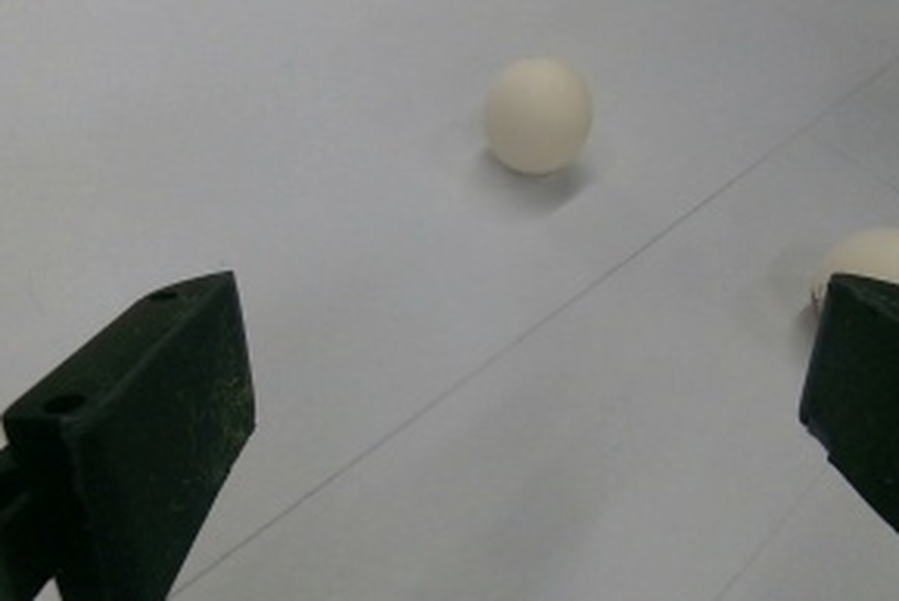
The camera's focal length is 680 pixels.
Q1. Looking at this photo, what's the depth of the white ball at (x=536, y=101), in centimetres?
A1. 22.8 cm

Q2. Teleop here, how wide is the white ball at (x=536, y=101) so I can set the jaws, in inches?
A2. 1.5 in

